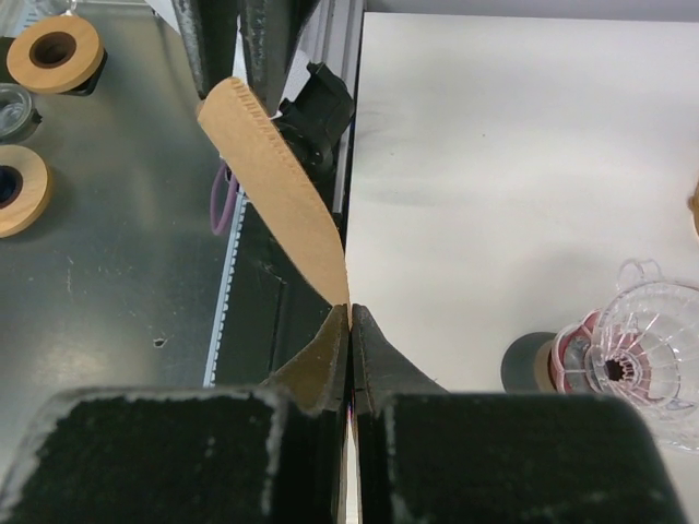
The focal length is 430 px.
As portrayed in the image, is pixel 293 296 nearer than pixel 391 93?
Yes

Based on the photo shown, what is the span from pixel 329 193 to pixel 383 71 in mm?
197

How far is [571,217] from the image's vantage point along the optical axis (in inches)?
19.81

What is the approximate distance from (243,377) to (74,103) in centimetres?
44.4

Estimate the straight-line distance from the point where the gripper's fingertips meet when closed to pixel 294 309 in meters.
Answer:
0.338

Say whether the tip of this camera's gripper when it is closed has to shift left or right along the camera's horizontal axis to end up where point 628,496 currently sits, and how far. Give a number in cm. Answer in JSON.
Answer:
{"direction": "right", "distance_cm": 2.0}

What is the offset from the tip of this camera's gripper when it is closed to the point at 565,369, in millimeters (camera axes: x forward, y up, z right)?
(179, -64, 164)

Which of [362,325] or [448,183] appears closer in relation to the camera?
[362,325]

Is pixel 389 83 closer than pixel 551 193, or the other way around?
pixel 551 193

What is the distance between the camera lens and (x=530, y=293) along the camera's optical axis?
18.82 inches

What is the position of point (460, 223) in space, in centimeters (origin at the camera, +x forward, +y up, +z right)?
(50.6, 4.9, 12.6)

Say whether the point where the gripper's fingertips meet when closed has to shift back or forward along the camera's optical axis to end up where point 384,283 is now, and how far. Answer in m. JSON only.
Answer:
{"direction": "forward", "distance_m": 0.338}

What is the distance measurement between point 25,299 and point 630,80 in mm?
804

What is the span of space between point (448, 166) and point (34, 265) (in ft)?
1.689

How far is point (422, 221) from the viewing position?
0.509 metres

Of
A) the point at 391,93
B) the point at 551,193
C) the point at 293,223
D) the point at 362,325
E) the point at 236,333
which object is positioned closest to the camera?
the point at 362,325

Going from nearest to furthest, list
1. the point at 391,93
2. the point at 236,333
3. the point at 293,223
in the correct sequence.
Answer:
the point at 293,223
the point at 236,333
the point at 391,93

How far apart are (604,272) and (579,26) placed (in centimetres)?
35.7

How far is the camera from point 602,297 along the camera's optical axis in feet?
1.555

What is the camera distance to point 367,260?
497 mm

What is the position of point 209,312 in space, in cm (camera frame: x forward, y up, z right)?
(48.1, -5.4, -16.4)

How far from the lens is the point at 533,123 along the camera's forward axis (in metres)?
0.543

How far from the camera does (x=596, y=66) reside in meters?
0.567

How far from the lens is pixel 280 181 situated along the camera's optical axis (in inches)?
5.39

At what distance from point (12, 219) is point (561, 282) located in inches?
25.20

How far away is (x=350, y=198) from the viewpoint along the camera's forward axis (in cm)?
52.4

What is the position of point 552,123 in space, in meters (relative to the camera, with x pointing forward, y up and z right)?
(0.542, 0.180, 0.253)
